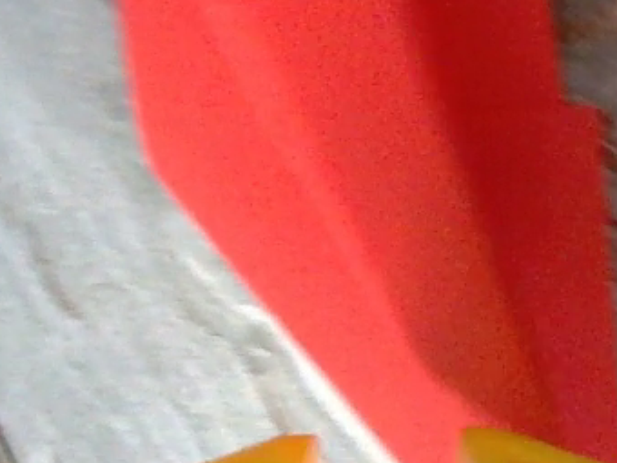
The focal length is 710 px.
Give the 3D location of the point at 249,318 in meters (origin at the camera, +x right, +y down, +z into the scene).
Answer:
(-0.012, 0.018, 0.150)

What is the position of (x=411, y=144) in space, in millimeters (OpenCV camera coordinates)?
(16, -13, 106)

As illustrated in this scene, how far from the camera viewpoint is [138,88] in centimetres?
15.9

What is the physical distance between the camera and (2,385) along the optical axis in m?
0.26

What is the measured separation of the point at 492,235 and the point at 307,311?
4.7cm

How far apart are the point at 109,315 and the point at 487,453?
132 mm

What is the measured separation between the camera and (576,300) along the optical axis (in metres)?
0.09

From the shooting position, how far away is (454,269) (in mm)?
106

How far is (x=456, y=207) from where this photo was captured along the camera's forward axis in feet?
0.34

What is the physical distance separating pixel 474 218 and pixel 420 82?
2.1 centimetres

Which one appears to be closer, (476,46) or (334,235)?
(476,46)

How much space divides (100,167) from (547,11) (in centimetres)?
12.2

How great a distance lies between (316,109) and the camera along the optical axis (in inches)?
4.65

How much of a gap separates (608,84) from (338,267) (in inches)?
2.24

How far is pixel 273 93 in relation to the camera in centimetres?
12.5

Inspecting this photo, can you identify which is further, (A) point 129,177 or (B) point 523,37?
(A) point 129,177

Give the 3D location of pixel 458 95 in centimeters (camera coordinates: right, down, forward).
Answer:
(2.1, -1.9, 9.8)

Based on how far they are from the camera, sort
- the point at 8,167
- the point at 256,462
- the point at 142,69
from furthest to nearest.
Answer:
1. the point at 8,167
2. the point at 142,69
3. the point at 256,462

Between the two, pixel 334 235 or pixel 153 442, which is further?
pixel 153 442

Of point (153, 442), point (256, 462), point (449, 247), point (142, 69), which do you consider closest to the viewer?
point (256, 462)

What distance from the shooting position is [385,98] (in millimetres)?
107

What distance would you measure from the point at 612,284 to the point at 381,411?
5.1 centimetres

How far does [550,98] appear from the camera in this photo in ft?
0.30
